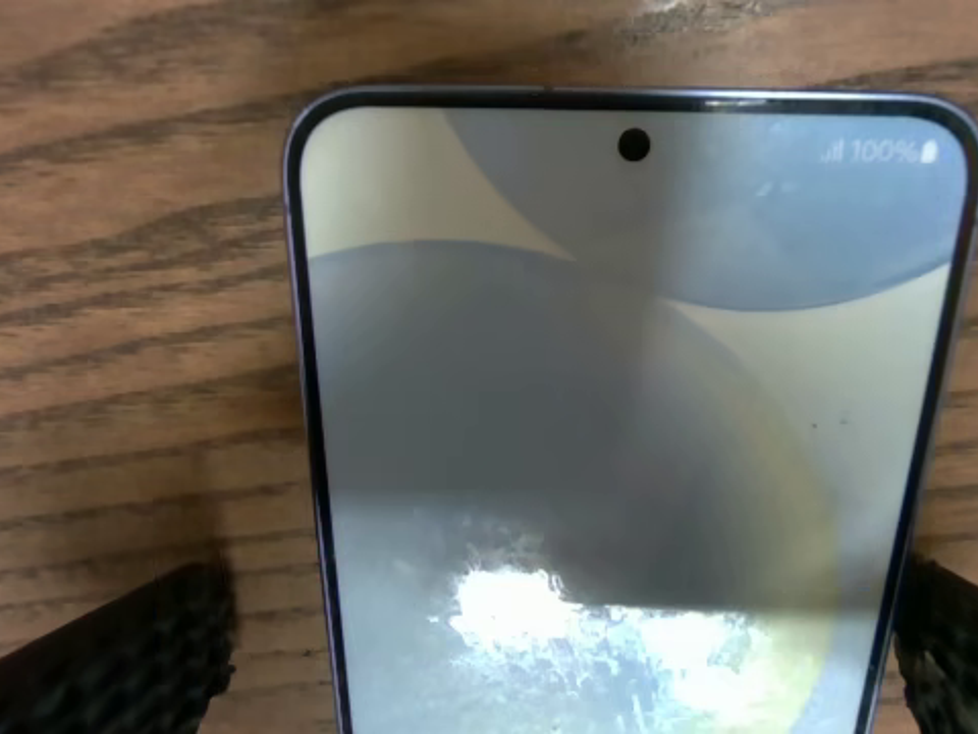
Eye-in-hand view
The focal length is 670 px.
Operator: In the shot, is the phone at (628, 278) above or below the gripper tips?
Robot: above
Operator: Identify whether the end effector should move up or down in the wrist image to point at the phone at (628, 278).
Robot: up
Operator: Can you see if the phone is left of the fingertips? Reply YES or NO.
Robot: NO
